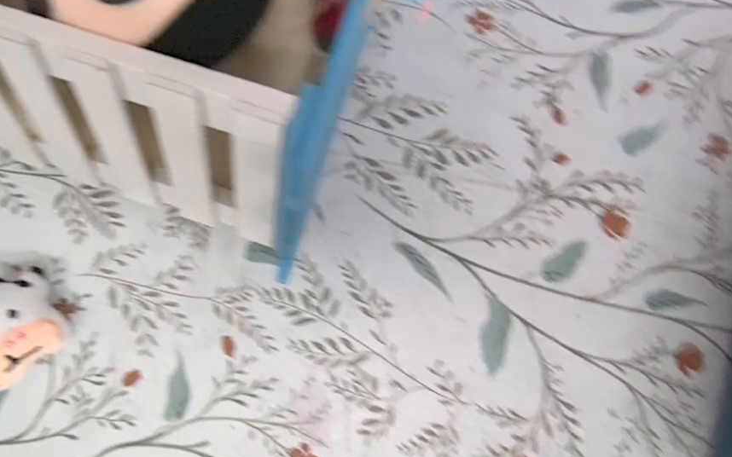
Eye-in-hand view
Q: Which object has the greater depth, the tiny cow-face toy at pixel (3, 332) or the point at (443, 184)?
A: point at (443, 184)
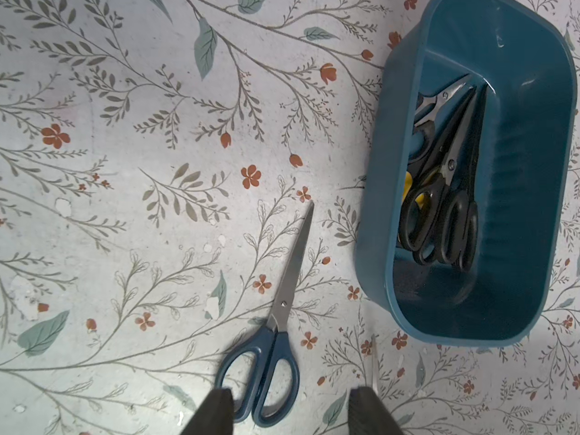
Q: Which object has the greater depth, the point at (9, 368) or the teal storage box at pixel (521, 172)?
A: teal storage box at pixel (521, 172)
